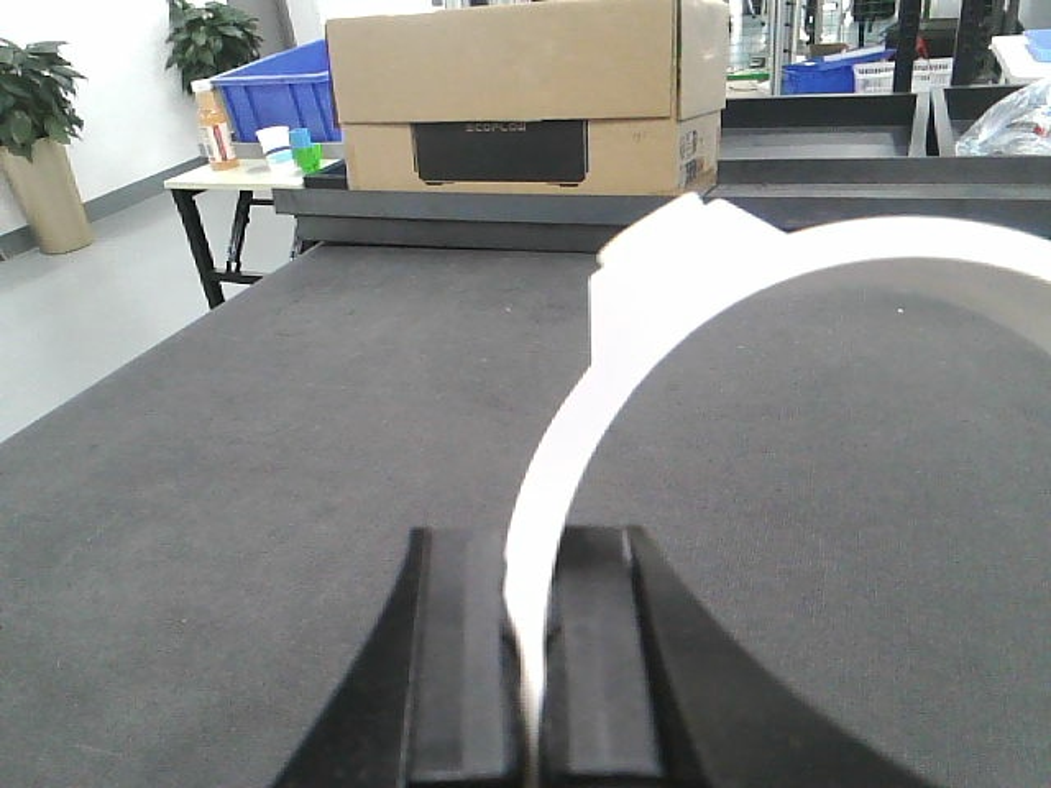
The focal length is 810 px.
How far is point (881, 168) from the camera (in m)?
1.068
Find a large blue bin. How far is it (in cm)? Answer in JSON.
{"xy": [283, 89], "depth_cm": 189.2}
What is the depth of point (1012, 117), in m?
1.516
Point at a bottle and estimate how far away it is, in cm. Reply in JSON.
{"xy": [214, 122], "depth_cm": 191.2}
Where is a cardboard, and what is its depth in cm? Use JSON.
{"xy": [629, 73], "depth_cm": 94.9}
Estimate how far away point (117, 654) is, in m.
0.522
